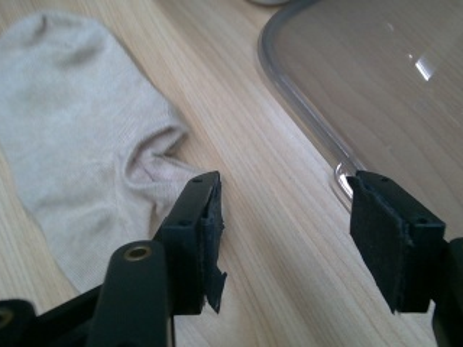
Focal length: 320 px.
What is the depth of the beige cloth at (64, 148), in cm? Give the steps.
True size ≈ 8.8 cm
Edge pixels: (14, 179), (158, 93)
Size in the image = sqrt((158 - 14)^2 + (179 - 93)^2) = 168 px
Distance from the camera = focal length * true size / size in the image = 320 * 8.8 / 168 = 16.8 cm
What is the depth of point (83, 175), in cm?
16.3
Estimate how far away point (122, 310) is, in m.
0.052
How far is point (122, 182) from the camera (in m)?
0.162
